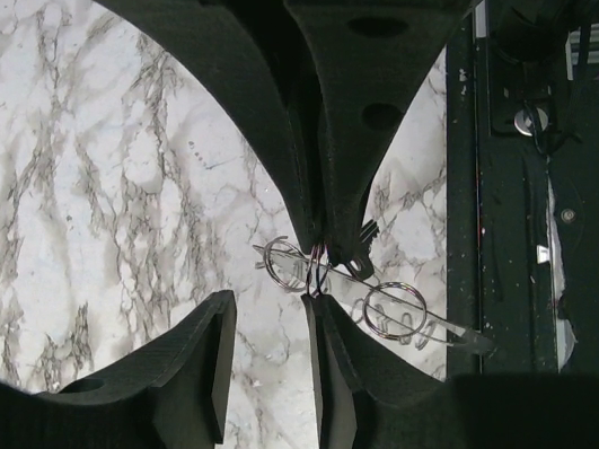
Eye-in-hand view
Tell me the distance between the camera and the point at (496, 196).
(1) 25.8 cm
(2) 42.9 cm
2
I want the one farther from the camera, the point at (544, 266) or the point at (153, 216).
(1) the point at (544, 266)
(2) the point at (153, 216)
2
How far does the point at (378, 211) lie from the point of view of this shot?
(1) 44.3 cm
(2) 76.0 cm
1
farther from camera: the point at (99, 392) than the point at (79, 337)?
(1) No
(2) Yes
1
